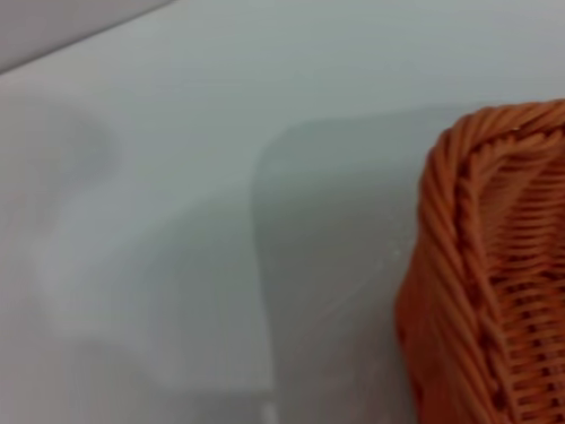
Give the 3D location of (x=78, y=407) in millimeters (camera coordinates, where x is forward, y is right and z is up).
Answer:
(229, -68, -65)

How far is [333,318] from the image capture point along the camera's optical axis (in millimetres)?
263

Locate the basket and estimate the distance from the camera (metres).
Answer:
[530, 304], 0.271 metres

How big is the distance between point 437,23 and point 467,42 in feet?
0.053

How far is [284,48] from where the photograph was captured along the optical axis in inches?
11.54

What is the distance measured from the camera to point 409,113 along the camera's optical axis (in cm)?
30.1

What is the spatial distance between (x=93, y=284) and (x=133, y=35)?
10.3 cm

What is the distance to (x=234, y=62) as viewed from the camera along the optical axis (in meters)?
0.284

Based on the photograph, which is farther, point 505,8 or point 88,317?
point 505,8

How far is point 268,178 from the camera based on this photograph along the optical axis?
273mm

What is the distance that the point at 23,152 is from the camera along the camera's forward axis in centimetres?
25.0

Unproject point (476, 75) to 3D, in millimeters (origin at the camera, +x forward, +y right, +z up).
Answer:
(317, 88, 62)

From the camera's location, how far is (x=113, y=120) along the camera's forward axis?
0.861ft

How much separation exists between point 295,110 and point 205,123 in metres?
0.039

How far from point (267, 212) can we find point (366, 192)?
0.044 metres

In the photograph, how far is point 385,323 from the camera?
0.881ft
